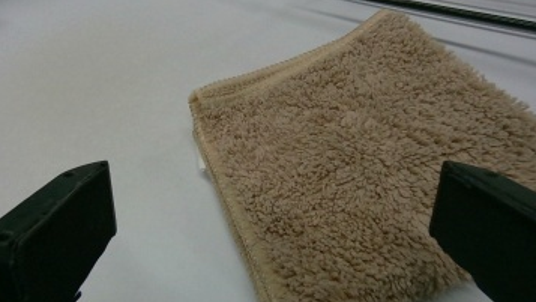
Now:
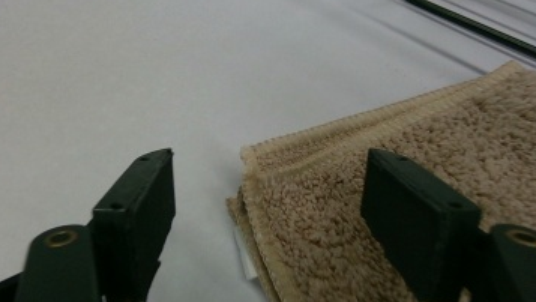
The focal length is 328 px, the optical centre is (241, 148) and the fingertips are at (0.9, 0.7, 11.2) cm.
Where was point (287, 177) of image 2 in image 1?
[222, 103]
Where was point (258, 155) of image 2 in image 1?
[203, 92]
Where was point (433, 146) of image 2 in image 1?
[326, 71]
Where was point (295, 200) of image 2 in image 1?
[229, 117]
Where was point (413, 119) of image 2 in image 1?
[315, 58]
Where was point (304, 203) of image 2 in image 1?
[235, 118]
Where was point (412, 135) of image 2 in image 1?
[312, 68]
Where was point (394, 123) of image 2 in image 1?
[302, 64]
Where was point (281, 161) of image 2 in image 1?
[219, 94]
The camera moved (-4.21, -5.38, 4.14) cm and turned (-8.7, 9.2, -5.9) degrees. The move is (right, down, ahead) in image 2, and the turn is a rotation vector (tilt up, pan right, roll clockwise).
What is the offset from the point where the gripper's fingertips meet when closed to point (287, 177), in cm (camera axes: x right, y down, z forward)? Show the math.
In image 1: (222, 103)
Lens distortion: small
Corrected for the turn = (222, 103) rotated by (8.7, -9.2, 5.9) degrees = (174, 45)
Disparity in y = 45 − 177 = -132 px
Pixels from centre = 45 − 148 = -103 px
Depth = (focal length × move down − pixels from centre × move ahead) ÷ disparity = (328 × (-5.38) − (-103) × 4.14) ÷ (-132) = (-1764.64 − (-426.42)) ÷ (-132) = -1338.22 ÷ (-132) = 10.1 cm
Right of the camera = (x − centre x) × depth ÷ focal length = (287 − 241) × 10.1 ÷ 328 = 1.4 cm
Down from the camera = (y − centre y) × depth ÷ focal length = (177 − 148) × 10.1 ÷ 328 = 0.9 cm
Offset = (right, down, depth) − fingertips = (1.4, 0.9, 10.1) − (0.9, 0.7, 11.2) = (0.5, 0.2, -1.1) cm
Between the fingers? yes
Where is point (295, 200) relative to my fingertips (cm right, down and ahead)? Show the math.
In image 1: (229, 117)
Lens distortion: small
Corrected for the turn = (229, 117) rotated by (8.7, -9.2, 5.9) degrees = (181, 61)
Disparity in y = 61 − 200 = -139 px
Pixels from centre = 61 − 148 = -87 px
Depth = (focal length × move down − pixels from centre × move ahead) ÷ disparity = (328 × (-5.38) − (-87) × 4.14) ÷ (-139) = (-1764.64 − (-360.18)) ÷ (-139) = -1404.46 ÷ (-139) = 10.1 cm
Right of the camera = (x − centre x) × depth ÷ focal length = (295 − 241) × 10.1 ÷ 328 = 1.7 cm
Down from the camera = (y − centre y) × depth ÷ focal length = (200 − 148) × 10.1 ÷ 328 = 1.6 cm
Offset = (right, down, depth) − fingertips = (1.7, 1.6, 10.1) − (0.9, 0.7, 11.2) = (0.8, 0.9, -1.1) cm
Between the fingers? yes
